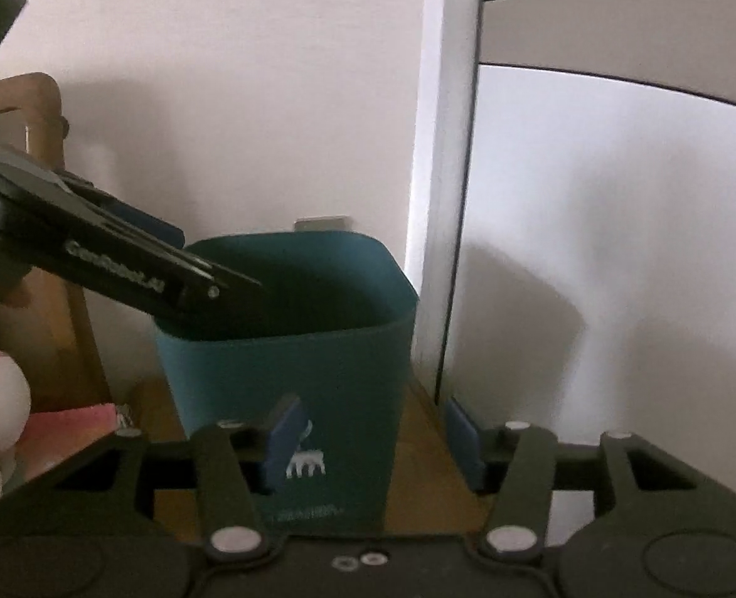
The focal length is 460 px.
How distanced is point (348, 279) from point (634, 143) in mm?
326

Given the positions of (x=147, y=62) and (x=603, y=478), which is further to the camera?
(x=147, y=62)

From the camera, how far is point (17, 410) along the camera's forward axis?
0.44 m

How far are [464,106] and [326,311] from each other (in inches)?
13.71

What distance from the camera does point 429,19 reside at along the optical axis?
0.58 meters

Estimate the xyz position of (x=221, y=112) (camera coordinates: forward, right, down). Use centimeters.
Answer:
(58.1, -20.1, -25.3)

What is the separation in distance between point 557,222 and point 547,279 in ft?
0.23

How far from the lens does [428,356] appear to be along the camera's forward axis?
31.44 inches

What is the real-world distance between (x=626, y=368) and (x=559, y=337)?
0.10 meters

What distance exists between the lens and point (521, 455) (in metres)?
0.08

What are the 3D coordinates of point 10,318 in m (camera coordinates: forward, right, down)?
(0.494, -0.480, 0.028)

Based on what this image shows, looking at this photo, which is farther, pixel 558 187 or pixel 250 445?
pixel 558 187

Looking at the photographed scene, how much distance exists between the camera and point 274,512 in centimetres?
39.7

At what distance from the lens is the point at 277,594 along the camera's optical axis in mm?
46

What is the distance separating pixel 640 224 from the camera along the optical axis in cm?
37.1

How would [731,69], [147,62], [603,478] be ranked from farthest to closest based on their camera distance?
[147,62], [731,69], [603,478]

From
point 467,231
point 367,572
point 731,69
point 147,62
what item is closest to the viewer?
point 367,572

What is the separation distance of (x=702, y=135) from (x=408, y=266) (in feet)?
1.70

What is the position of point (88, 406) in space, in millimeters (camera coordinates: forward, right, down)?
(560, -391, 151)

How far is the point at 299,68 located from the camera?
0.58 meters

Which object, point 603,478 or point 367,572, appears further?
point 603,478

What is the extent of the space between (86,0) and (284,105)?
1.089 feet

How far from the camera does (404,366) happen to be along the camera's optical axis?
0.37 metres
